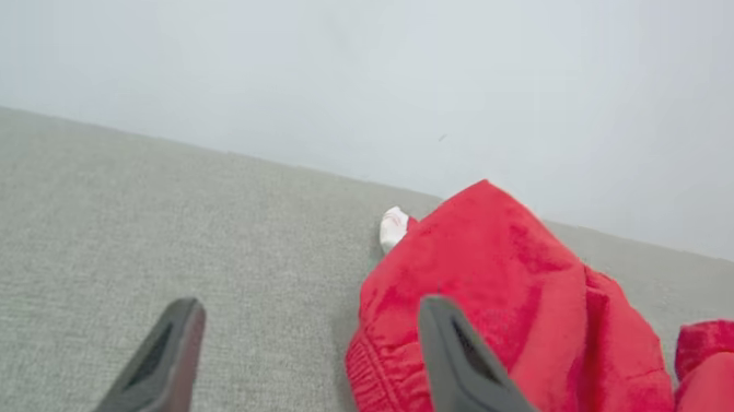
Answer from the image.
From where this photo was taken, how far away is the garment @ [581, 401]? 9.1 inches
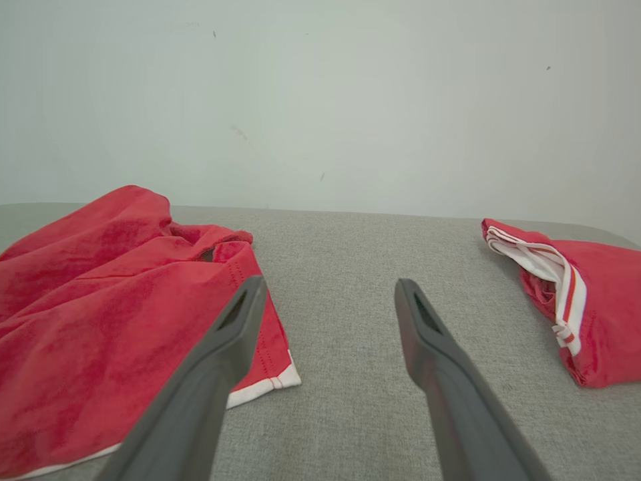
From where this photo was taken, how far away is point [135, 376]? 7.6 inches
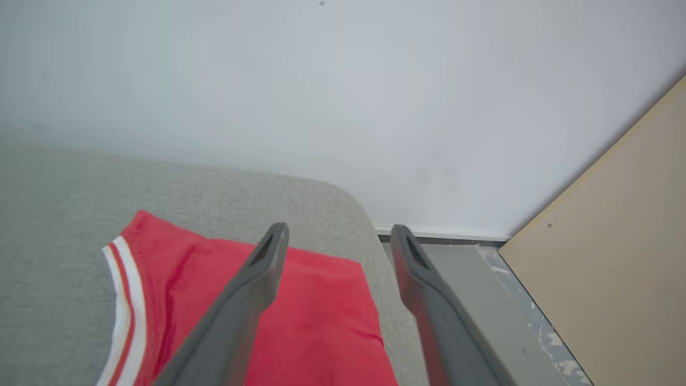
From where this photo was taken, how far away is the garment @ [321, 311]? 9.0 inches
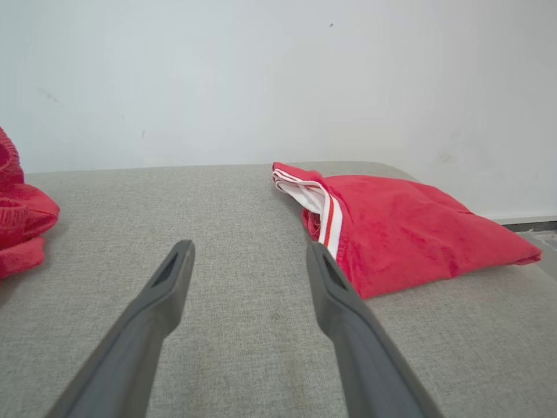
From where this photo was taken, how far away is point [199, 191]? 13.0 inches
